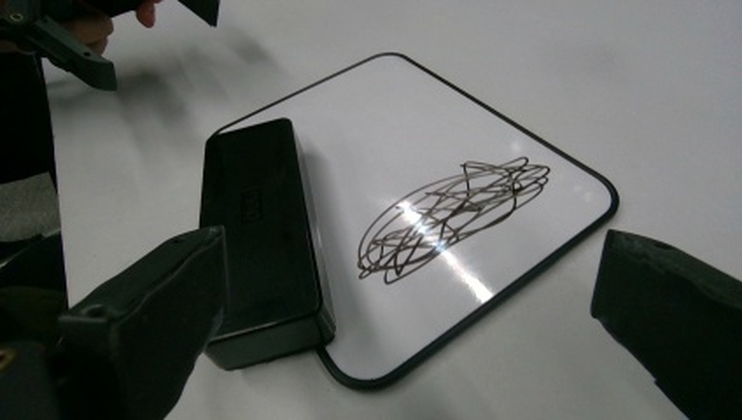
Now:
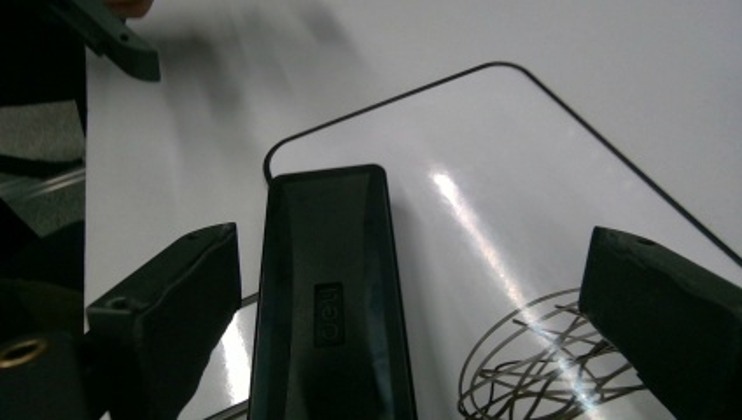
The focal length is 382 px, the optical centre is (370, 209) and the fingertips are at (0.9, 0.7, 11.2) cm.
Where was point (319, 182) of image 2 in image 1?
[243, 134]
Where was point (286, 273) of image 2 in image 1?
[220, 188]
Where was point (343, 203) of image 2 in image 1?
[261, 144]
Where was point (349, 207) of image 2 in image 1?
[265, 144]
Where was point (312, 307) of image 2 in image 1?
[239, 204]
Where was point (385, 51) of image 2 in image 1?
[299, 60]
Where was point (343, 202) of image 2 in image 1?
[261, 143]
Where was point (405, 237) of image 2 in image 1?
[317, 173]
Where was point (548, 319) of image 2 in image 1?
[420, 202]
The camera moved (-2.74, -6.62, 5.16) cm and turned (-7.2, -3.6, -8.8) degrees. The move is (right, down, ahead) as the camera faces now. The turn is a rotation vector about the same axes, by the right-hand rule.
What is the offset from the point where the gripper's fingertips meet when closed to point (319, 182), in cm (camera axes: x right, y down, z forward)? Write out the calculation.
Match in image 1: (243, 134)
Lens distortion: small
Corrected for the turn = (243, 134) rotated by (7.2, 3.6, 8.8) degrees = (282, 67)
Disparity in y = 67 - 182 = -115 px
Pixels from centre = 67 - 209 = -142 px
Depth = (focal length × move down - pixels from centre × move ahead) / disparity = (382 × (-6.62) - (-142) × 5.16) / (-115) = (-2528.84 - (-732.72)) / (-115) = -1796.12 / (-115) = 15.6 cm
Right of the camera = (x - centre x) × depth / focal length = (319 - 370) × 15.6 / 382 = -2.1 cm
Down from the camera = (y - centre y) × depth / focal length = (182 - 209) × 15.6 / 382 = -1.1 cm
From the fingertips = (right, down, depth) - fingertips = (-2.1, -1.1, 15.6) - (0.9, 0.7, 11.2) = (-3.0, -1.8, 4.4) cm
If I closed now, would that point be between the fingertips? no
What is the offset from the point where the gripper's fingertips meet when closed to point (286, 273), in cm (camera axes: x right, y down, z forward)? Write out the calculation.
Match in image 1: (220, 188)
Lens distortion: small
Corrected for the turn = (220, 188) rotated by (7.2, 3.6, 8.8) degrees = (253, 119)
Disparity in y = 119 - 273 = -154 px
Pixels from centre = 119 - 209 = -90 px
Depth = (focal length × move down - pixels from centre × move ahead) / disparity = (382 × (-6.62) - (-90) × 5.16) / (-154) = (-2528.84 - (-464.4)) / (-154) = -2064.44 / (-154) = 13.4 cm
Right of the camera = (x - centre x) × depth / focal length = (286 - 370) × 13.4 / 382 = -2.9 cm
Down from the camera = (y - centre y) × depth / focal length = (273 - 209) × 13.4 / 382 = 2.2 cm
From the fingertips = (right, down, depth) - fingertips = (-2.9, 2.2, 13.4) - (0.9, 0.7, 11.2) = (-3.8, 1.5, 2.2) cm
If I closed now, would that point be between the fingertips? no
